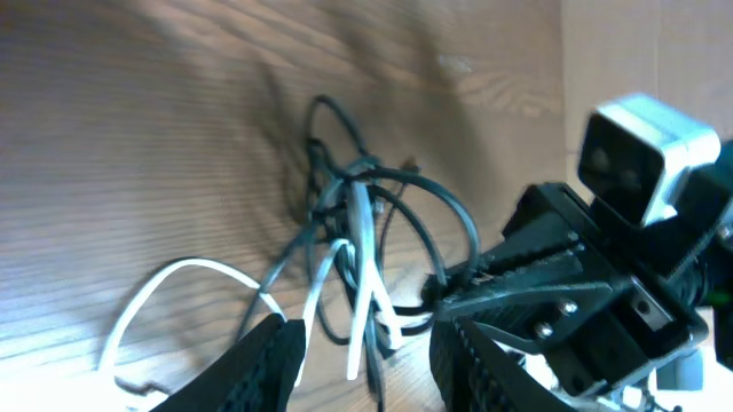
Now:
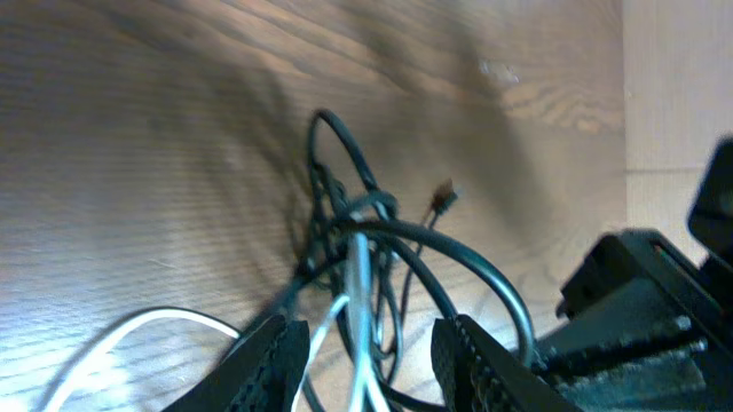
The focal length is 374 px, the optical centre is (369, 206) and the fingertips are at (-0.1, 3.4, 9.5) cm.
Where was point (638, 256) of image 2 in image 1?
[550, 198]
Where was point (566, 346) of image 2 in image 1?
[501, 255]
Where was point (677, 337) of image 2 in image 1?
[569, 244]
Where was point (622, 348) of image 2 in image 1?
[535, 253]
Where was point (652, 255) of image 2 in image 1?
[559, 198]
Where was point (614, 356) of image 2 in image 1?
[530, 258]
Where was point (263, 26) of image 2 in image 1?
[259, 26]
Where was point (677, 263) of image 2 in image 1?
[575, 203]
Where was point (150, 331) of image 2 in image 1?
[183, 276]
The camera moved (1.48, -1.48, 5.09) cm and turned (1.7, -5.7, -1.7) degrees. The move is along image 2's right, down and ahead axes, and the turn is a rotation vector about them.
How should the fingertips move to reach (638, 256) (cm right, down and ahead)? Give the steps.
Same point in image 1: (550, 198)
Lens distortion: small
Without the rotation = (550, 198) rotated by (-1.7, 5.7, 1.7) degrees = (598, 215)
Disparity in y = 215 - 256 = -41 px
Pixels from centre = 215 - 206 = 9 px
Depth = (focal length * move down - pixels from centre * move ahead) / disparity = (374 * (-1.48) - 9 * 5.09) / (-41) = (-553.52 - 45.81) / (-41) = -599.33 / (-41) = 14.6 cm
Right of the camera: about 10.7 cm
Down from the camera: about 2.0 cm
Offset = (right, down, depth) - fingertips = (10.7, 2.0, 14.6) - (-0.1, 3.4, 9.5) = (10.8, -1.4, 5.1) cm
Would the fingertips close on that exact spot? no
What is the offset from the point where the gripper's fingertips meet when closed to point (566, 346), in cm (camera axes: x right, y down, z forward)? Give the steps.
Same point in image 1: (501, 255)
Lens distortion: small
Without the rotation = (501, 255) rotated by (-1.7, 5.7, 1.7) degrees = (543, 273)
Disparity in y = 273 - 346 = -73 px
Pixels from centre = 273 - 206 = 67 px
Depth = (focal length * move down - pixels from centre * move ahead) / disparity = (374 * (-1.48) - 67 * 5.09) / (-73) = (-553.52 - 341.03) / (-73) = -894.55 / (-73) = 12.3 cm
Right of the camera: about 6.6 cm
Down from the camera: about 4.7 cm
Offset = (right, down, depth) - fingertips = (6.6, 4.7, 12.3) - (-0.1, 3.4, 9.5) = (6.7, 1.3, 2.8) cm
Would the fingertips close on that exact spot? no
